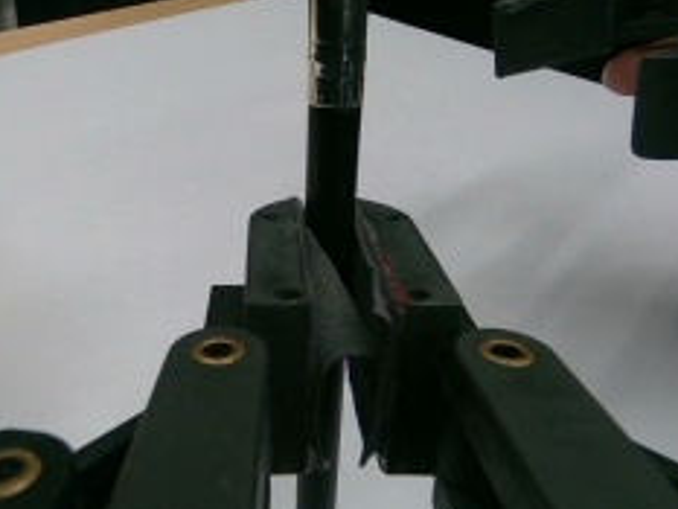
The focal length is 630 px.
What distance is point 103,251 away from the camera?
0.25m

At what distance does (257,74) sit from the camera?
42.7 centimetres

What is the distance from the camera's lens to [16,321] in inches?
8.25

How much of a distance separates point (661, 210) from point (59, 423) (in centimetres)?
31.2

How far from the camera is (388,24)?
1.832ft

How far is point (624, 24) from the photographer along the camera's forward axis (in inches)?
7.98

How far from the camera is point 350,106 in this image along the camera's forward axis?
0.08m

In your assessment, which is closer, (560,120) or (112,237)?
(112,237)

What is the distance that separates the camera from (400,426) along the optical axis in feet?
0.23

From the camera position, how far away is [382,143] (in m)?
0.37

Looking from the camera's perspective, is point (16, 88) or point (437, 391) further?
point (16, 88)

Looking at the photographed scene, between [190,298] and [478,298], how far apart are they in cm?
11.6

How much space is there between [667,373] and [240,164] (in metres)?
0.21

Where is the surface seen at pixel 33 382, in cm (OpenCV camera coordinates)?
(-9.6, 4.0, 19.0)

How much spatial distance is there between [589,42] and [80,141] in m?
0.24

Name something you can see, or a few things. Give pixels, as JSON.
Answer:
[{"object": "rod", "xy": [336, 94]}]

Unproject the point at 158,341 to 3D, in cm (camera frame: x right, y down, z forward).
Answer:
(-6.3, 3.0, 21.4)

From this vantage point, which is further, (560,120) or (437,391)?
(560,120)
